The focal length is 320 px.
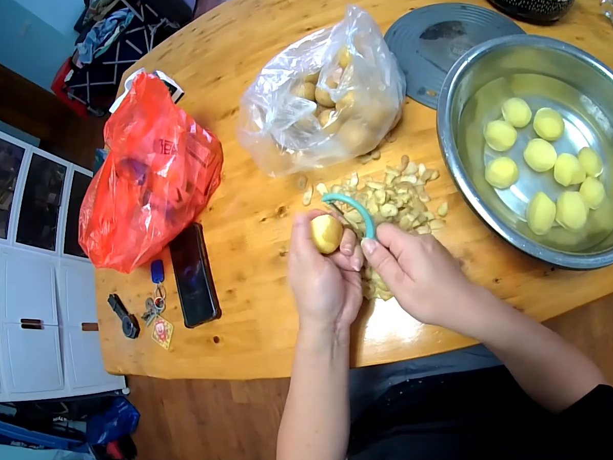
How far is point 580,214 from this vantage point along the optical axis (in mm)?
274

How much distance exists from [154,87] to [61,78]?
2772mm

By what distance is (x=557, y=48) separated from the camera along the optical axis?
0.848 feet

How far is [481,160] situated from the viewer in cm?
36.1

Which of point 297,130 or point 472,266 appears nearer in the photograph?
point 472,266

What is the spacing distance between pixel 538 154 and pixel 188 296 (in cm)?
56.5

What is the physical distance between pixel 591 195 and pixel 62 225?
231.7cm

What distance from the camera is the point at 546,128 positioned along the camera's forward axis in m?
0.31

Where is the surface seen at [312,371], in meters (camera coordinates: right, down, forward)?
(0.004, 0.160, 0.334)

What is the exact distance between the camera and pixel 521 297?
32.2cm

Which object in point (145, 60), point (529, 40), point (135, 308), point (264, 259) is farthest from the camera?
point (145, 60)

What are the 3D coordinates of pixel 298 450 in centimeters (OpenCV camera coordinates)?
(-1.8, 28.0, 33.3)

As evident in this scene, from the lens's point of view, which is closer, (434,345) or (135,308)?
(434,345)

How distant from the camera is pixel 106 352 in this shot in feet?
1.96

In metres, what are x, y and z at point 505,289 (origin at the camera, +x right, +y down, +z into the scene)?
(0.248, 0.074, 0.333)

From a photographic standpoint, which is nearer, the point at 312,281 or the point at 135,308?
the point at 312,281

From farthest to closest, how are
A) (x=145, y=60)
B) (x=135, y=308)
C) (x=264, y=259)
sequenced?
(x=145, y=60) → (x=135, y=308) → (x=264, y=259)

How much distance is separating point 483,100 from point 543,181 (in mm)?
140

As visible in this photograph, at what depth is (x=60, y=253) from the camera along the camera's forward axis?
1.47 meters

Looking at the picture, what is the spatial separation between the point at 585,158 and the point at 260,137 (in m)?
0.42

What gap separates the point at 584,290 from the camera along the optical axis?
0.29 m

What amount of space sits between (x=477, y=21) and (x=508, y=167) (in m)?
0.32

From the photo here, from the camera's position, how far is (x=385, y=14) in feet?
1.62
